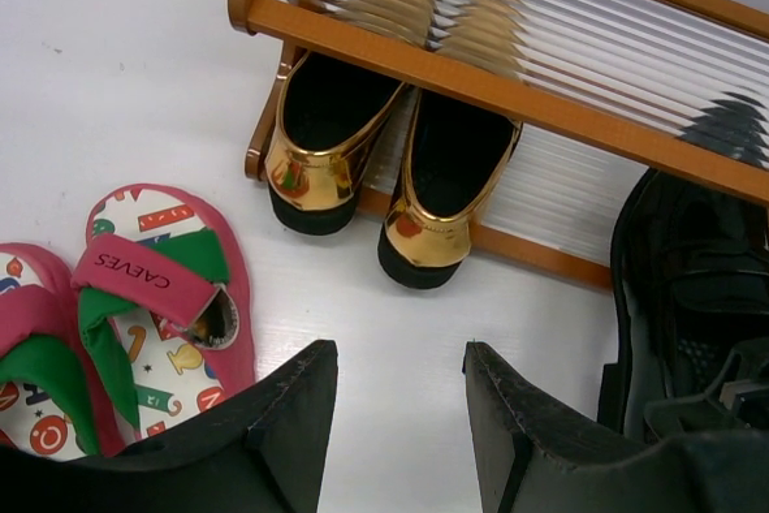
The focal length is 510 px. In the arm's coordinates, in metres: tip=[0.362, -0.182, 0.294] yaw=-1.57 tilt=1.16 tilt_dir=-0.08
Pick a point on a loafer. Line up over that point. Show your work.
Loafer: at (700, 287)
Where the gripper would land: (358, 403)
Error right in the picture ≈ 0.220 m
Error up in the picture ≈ 0.067 m
Picture right, in the arm's axes = (cos(yaw), sin(yaw)) = (cos(-1.57), sin(-1.57)) = (0.001, -1.000)
Picture up, in the arm's axes = (-sin(yaw), cos(yaw)) = (1.000, 0.001)
Move = error right · picture right + error up · picture up = 0.220 · (0.001, -1.000) + 0.067 · (1.000, 0.001) = (0.067, -0.220) m
Target = tip + move = (0.362, -0.182) + (0.067, -0.220) = (0.429, -0.402) m
Distance to move = √(0.067² + (-0.220)²) = 0.230 m
Lined up to begin with (within 0.02 m)? 0.230 ≥ 0.02, so no
